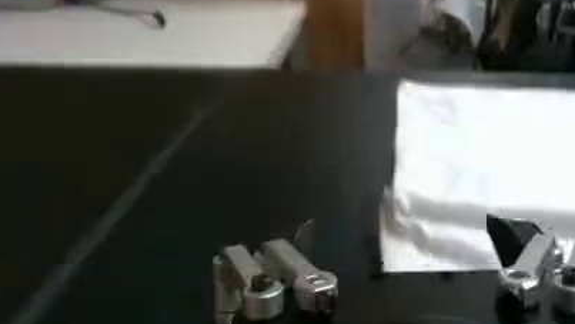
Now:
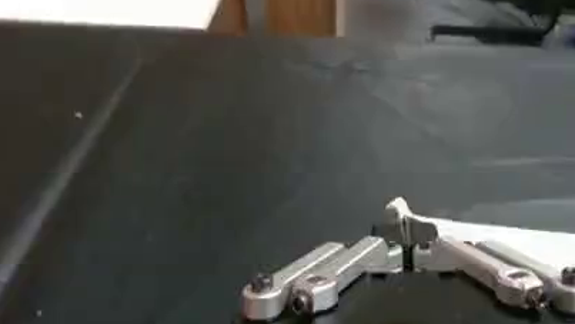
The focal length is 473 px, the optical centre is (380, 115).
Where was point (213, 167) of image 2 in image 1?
[279, 126]
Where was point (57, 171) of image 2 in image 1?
[183, 127]
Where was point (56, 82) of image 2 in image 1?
[177, 92]
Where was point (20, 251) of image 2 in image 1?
[166, 156]
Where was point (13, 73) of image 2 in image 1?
[150, 88]
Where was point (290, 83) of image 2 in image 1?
[329, 91]
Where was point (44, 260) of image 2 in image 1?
[180, 159]
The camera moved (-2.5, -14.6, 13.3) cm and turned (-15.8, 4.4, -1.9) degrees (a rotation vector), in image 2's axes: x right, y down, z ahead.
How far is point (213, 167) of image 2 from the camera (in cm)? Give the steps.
Same point in image 1: (279, 126)
Lens distortion: small
With the camera's turn undone = (279, 126) rotated by (15.8, -4.4, 1.9) degrees = (238, -12)
Disparity in y = -12 - 167 = -179 px
Pixels from centre = -12 - 115 = -127 px
Depth = (focal length * move down - pixels from centre * move ahead) / disparity = (473 * (-14.6) - (-127) * 13.3) / (-179) = (-6905.8 - (-1689.1)) / (-179) = -5216.7 / (-179) = 29.1 cm
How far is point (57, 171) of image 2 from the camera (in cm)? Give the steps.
Same point in image 1: (183, 127)
Lens distortion: small
With the camera's turn undone = (183, 127) rotated by (15.8, -4.4, 1.9) degrees = (133, -16)
Disparity in y = -16 - 171 = -187 px
Pixels from centre = -16 - 115 = -131 px
Depth = (focal length * move down - pixels from centre * move ahead) / disparity = (473 * (-14.6) - (-131) * 13.3) / (-187) = (-6905.8 - (-1742.3)) / (-187) = -5163.5 / (-187) = 27.6 cm
